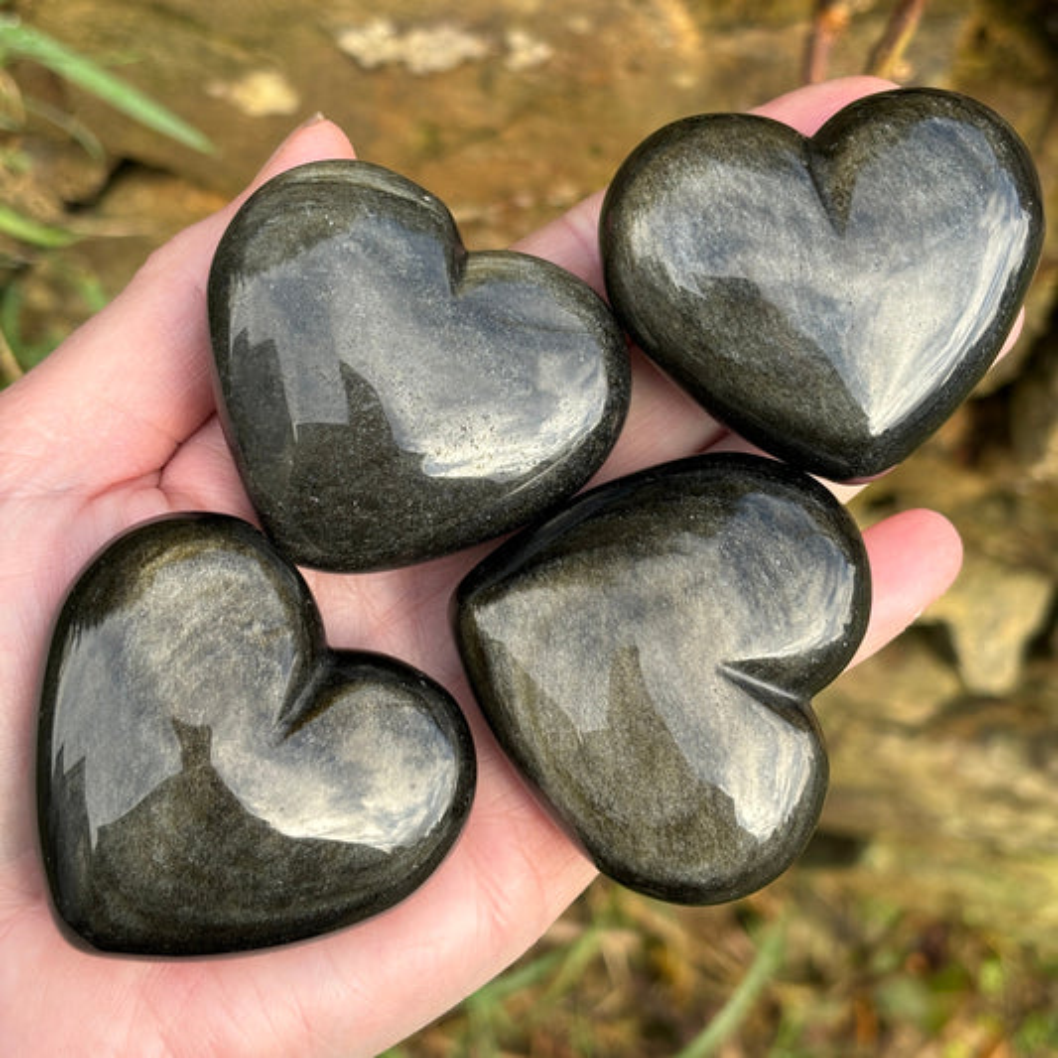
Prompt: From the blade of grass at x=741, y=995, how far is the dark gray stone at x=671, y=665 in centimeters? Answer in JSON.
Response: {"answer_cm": 12.2}

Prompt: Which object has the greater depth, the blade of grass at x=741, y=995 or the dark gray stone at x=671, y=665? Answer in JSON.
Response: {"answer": "blade of grass"}

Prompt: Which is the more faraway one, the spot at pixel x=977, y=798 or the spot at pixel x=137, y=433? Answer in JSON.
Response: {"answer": "spot at pixel x=977, y=798"}

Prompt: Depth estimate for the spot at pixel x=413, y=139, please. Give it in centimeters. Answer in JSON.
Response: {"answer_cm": 31.1}

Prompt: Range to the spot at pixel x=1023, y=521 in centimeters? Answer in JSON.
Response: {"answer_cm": 32.9}

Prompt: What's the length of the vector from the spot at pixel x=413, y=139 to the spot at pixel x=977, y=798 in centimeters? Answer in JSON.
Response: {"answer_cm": 16.7}

